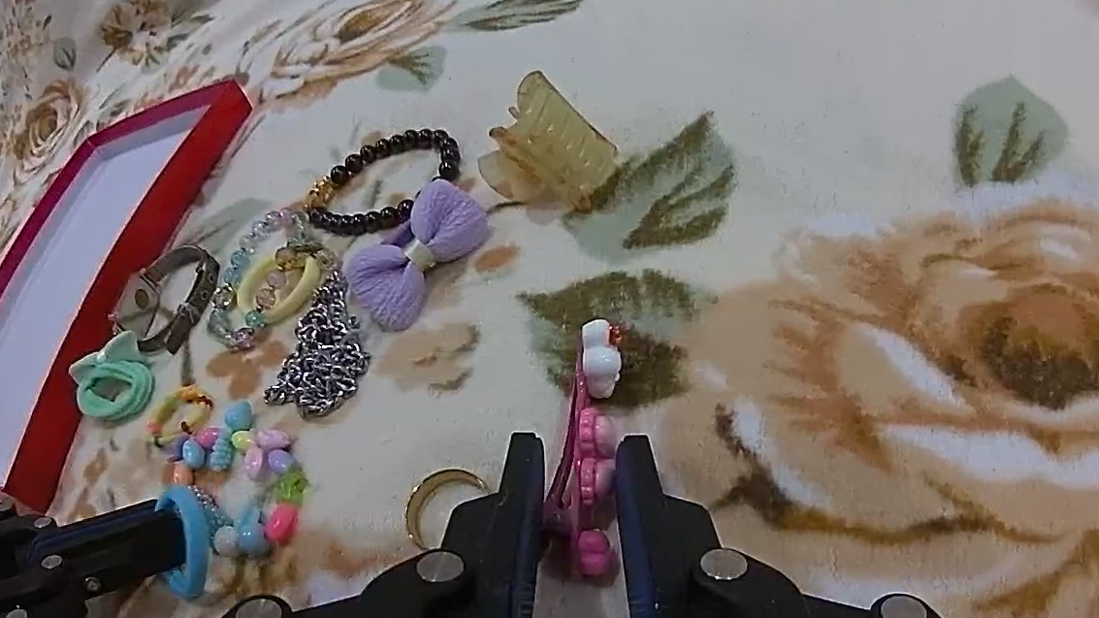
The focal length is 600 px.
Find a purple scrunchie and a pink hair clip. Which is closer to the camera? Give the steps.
Purple scrunchie: pixel (385, 276), depth ≈ 18.2 cm
Pink hair clip: pixel (585, 478), depth ≈ 12.1 cm
Comparison: 12.1 < 18.2
Closer to the camera: pink hair clip
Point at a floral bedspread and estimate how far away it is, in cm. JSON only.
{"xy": [961, 246], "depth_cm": 13.7}
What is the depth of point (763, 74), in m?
0.202
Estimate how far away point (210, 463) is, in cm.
16.4
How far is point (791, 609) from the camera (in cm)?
6.8
